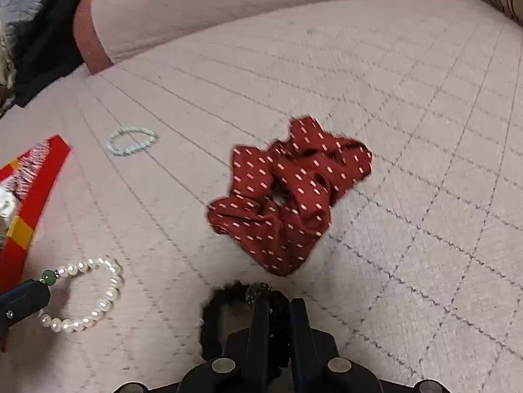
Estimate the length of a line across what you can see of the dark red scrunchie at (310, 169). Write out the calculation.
Physical size ≈ 8.1 cm
Edge pixels: (239, 244), (324, 130)
Size in the image = √((324 - 239)² + (244 - 130)²) = 142 px
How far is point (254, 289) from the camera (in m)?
0.15
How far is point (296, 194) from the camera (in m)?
0.14
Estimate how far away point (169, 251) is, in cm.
18.7
